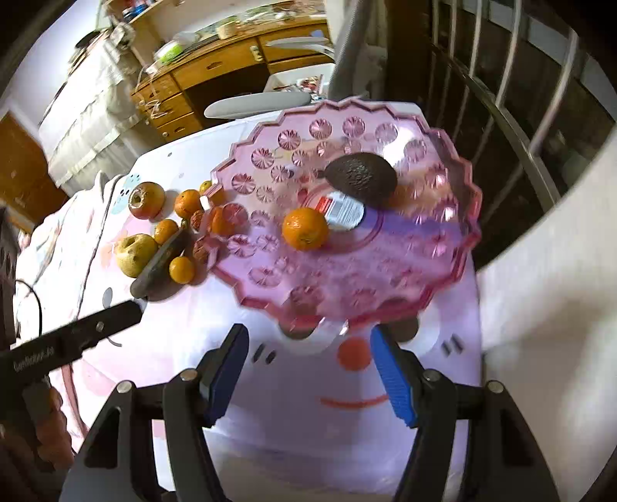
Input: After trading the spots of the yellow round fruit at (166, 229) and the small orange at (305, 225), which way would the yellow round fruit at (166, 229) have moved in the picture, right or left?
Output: right
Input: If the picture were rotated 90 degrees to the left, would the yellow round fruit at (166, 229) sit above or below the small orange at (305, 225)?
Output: below
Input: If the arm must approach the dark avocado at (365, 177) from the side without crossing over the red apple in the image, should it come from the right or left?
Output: right
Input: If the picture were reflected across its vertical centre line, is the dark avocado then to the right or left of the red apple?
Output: left
